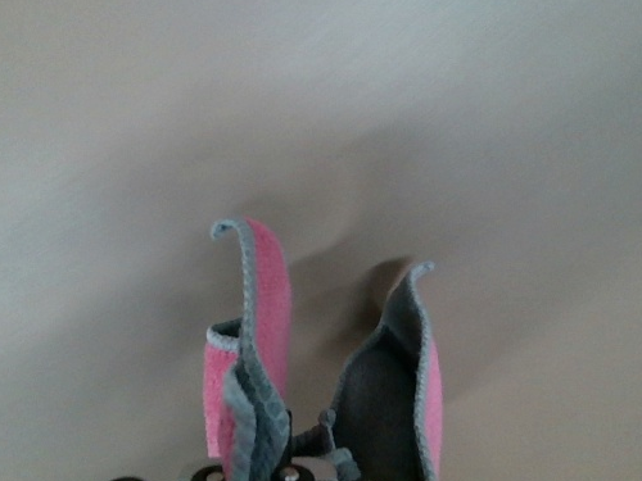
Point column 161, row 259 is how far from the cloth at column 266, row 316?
about 12.6 centimetres
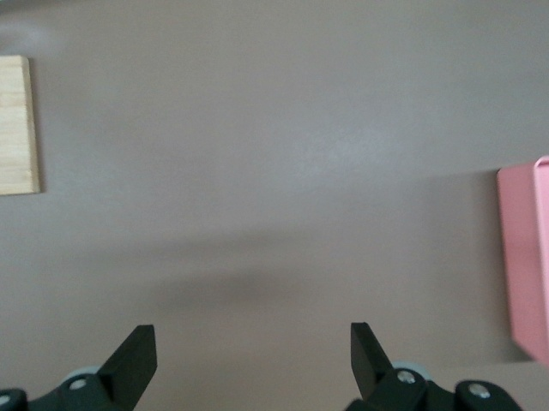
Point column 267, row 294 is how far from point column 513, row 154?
about 48.1 centimetres
